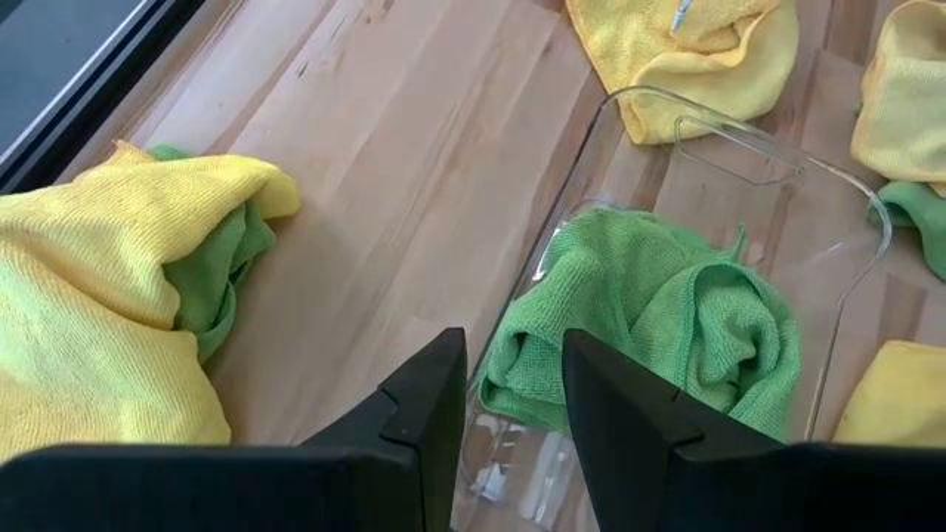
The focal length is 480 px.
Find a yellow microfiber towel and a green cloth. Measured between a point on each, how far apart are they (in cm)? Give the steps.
Yellow microfiber towel: at (895, 414), depth ≈ 30.6 cm
Green cloth: at (204, 275), depth ≈ 27.0 cm
Difference in the image plane ≈ 43.5 cm
Depth difference = 30.6 - 27.0 = 3.6 cm
Straight-line distance = √(difference in the image plane² + depth difference²) = √(43.5² + 3.6²) = 43.6 cm
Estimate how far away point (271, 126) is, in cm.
36.7
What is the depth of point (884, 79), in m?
0.349
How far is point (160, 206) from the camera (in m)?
0.240
